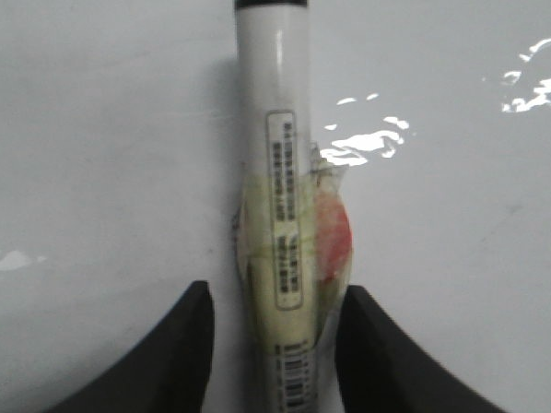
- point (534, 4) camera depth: 120 mm
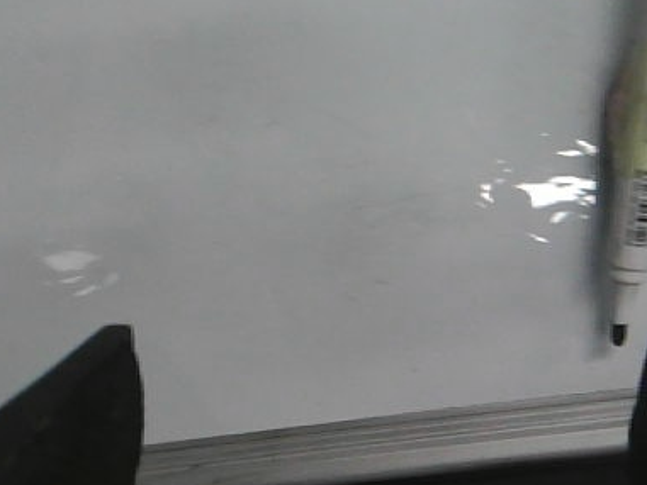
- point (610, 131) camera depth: 256 mm
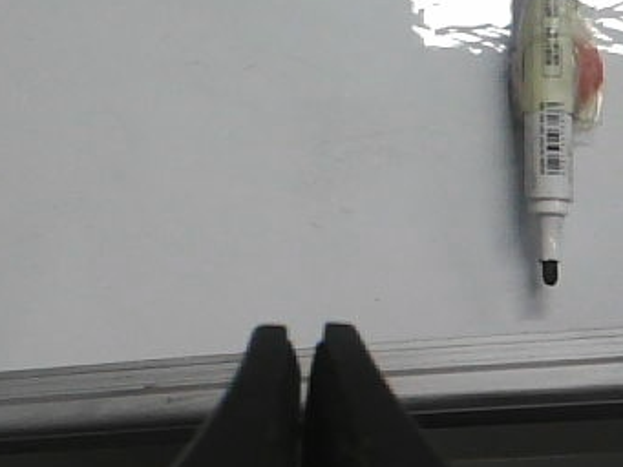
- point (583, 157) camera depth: 308 mm
